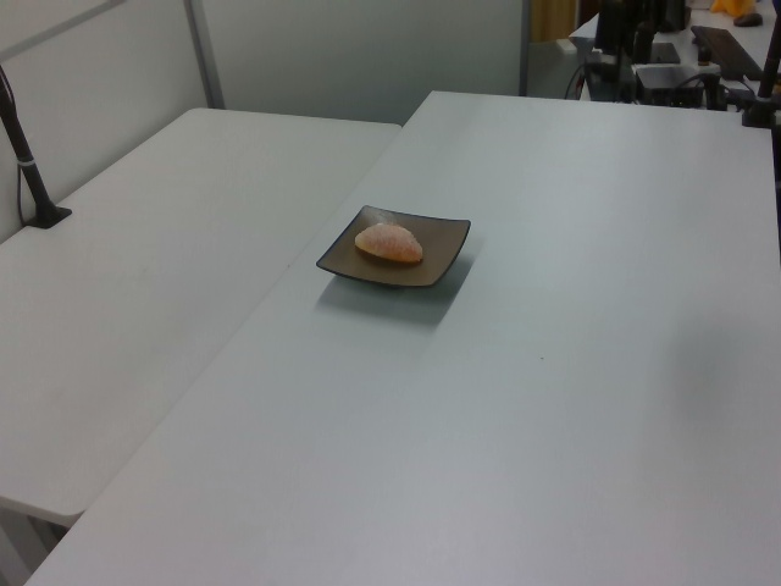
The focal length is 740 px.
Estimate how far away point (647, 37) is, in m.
0.981
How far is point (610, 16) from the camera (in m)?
0.885
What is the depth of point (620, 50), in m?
0.913
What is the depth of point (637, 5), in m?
0.908
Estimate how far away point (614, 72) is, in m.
0.934
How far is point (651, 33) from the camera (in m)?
0.978
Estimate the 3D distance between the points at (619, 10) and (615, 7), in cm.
0.5
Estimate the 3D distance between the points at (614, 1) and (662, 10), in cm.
13.3
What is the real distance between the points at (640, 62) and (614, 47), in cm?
12.5
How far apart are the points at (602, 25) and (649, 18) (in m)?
0.099
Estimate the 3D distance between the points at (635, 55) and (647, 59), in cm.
1.8
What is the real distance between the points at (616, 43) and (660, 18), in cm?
12.7
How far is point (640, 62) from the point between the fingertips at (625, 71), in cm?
4.3
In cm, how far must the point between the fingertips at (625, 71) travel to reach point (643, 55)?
4.5
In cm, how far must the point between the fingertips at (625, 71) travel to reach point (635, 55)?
4.5
